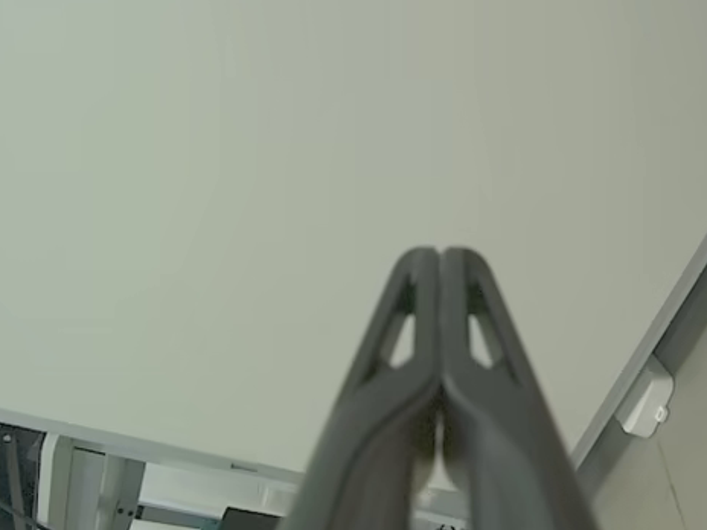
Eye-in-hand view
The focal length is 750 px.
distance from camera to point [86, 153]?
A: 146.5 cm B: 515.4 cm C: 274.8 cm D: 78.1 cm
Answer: D
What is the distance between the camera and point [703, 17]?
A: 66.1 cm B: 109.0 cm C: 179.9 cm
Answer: A
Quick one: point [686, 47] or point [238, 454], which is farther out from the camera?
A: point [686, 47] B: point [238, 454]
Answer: B
